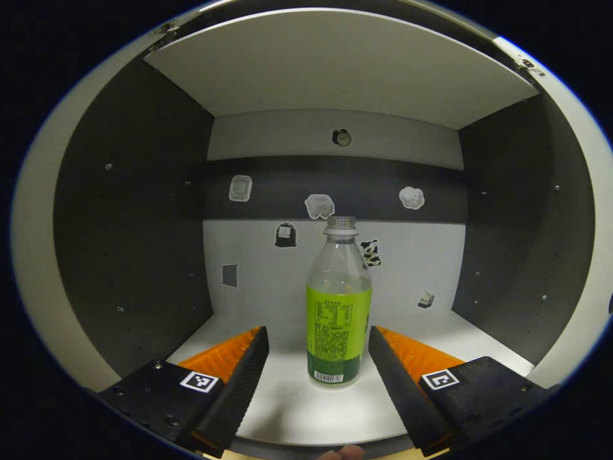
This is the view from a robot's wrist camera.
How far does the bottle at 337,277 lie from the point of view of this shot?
Estimated at 6.5 in.
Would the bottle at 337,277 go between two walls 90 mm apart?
Yes.
